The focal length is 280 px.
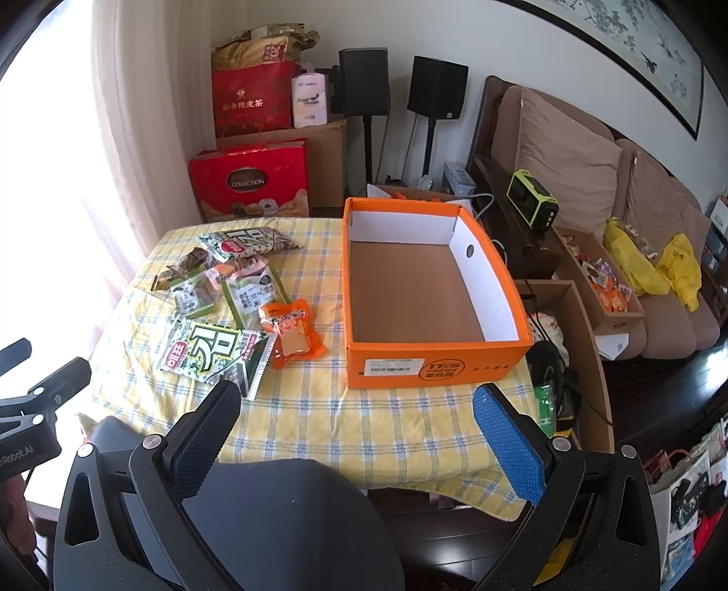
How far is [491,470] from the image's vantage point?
232 millimetres

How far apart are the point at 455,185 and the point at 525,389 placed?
2.703ft

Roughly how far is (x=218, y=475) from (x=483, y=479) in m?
0.27

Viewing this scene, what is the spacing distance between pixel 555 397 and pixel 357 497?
44.2 centimetres

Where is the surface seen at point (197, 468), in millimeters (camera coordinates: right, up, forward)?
(-48, -50, 64)

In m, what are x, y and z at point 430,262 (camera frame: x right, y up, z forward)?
(0.108, 0.058, 0.399)

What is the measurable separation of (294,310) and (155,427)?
8.38 inches

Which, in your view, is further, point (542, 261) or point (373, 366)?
point (542, 261)

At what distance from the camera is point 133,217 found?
380 mm

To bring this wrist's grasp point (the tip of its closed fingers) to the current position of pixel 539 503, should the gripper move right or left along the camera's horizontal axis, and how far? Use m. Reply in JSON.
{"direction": "right", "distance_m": 0.041}

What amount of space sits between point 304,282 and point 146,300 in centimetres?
25.3

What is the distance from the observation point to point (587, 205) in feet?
2.31

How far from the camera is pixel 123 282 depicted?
450 mm

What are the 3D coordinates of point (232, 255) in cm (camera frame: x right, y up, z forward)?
(-15.4, 5.8, 32.0)

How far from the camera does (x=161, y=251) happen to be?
0.42 meters

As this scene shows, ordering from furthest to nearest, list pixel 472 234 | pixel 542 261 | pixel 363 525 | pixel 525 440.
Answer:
pixel 542 261, pixel 472 234, pixel 363 525, pixel 525 440

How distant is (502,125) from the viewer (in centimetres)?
78.0

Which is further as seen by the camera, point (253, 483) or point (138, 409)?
point (138, 409)

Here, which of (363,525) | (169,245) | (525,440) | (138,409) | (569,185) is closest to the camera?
(525,440)

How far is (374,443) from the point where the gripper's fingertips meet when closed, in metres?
0.14

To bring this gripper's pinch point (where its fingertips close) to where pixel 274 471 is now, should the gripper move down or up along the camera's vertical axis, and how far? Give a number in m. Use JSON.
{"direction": "down", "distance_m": 0.098}

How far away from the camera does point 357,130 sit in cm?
91.0

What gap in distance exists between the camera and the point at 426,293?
36.0cm

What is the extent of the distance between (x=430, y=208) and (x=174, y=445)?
401 millimetres

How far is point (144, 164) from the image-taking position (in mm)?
377

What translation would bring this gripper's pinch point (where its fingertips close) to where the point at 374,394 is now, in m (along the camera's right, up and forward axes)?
(0.016, -0.055, 0.137)

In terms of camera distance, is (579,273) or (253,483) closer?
(253,483)
